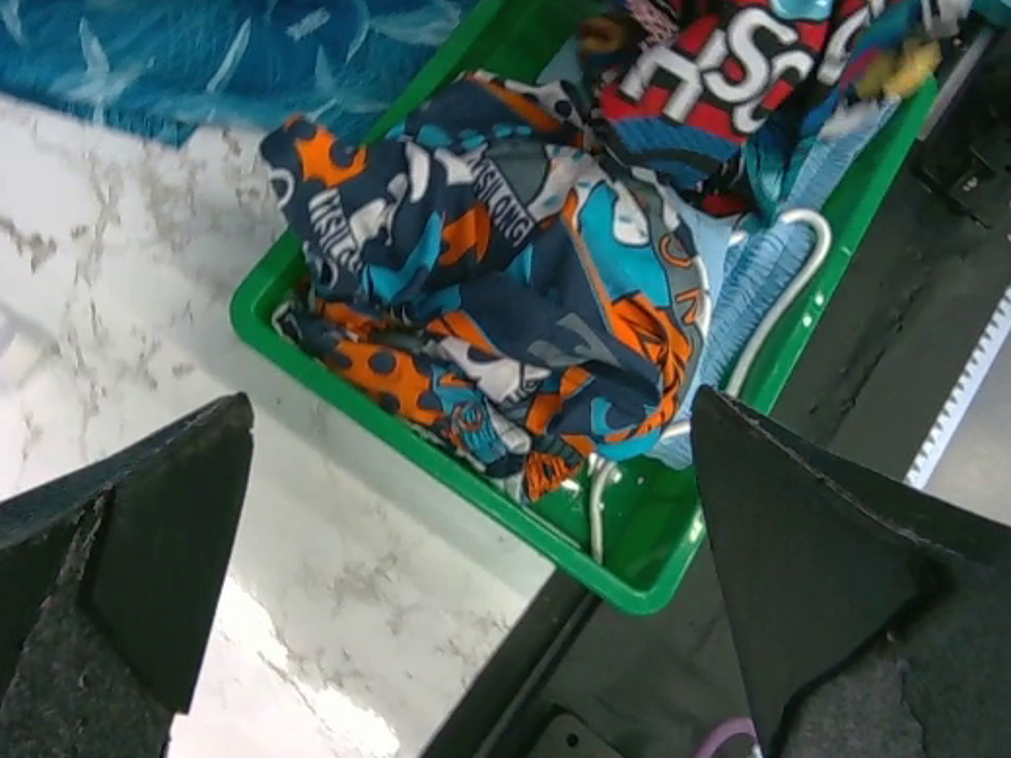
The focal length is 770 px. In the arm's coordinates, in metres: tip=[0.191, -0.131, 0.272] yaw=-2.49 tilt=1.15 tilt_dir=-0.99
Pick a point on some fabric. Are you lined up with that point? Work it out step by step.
Fabric: at (512, 294)
Going straight down, the gripper lands at: (393, 483)
Error right in the picture ~ 0.043 m
Error up in the picture ~ 0.076 m
Picture right, in the arm's axes = (cos(yaw), sin(yaw)) = (cos(-2.49), sin(-2.49)) = (-0.795, -0.606)
Picture up, in the arm's axes = (-sin(yaw), cos(yaw)) = (0.606, -0.795)
Move = error right * picture right + error up * picture up = 0.043 * (-0.795, -0.606) + 0.076 * (0.606, -0.795) = (0.012, -0.086) m
Goal = tip + move = (0.191, -0.131) + (0.012, -0.086) = (0.203, -0.217) m
Length of the move = sqrt(0.012**2 + (-0.086)**2) = 0.087 m
Lined up (within 0.02 m)? 0.087 >= 0.02, so no
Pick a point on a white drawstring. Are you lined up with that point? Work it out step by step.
White drawstring: at (809, 269)
Going straight down, the gripper lands at: (393, 483)
Error right in the picture ~ 0.222 m
Error up in the picture ~ 0.114 m
Picture right, in the arm's axes = (cos(yaw), sin(yaw)) = (cos(-2.49), sin(-2.49)) = (-0.795, -0.606)
Picture up, in the arm's axes = (-sin(yaw), cos(yaw)) = (0.606, -0.795)
Move = error right * picture right + error up * picture up = 0.222 * (-0.795, -0.606) + 0.114 * (0.606, -0.795) = (-0.107, -0.225) m
Goal = tip + move = (0.191, -0.131) + (-0.107, -0.225) = (0.084, -0.356) m
Length of the move = sqrt((-0.107)**2 + (-0.225)**2) = 0.249 m
Lined up (within 0.02 m)? 0.249 >= 0.02, so no
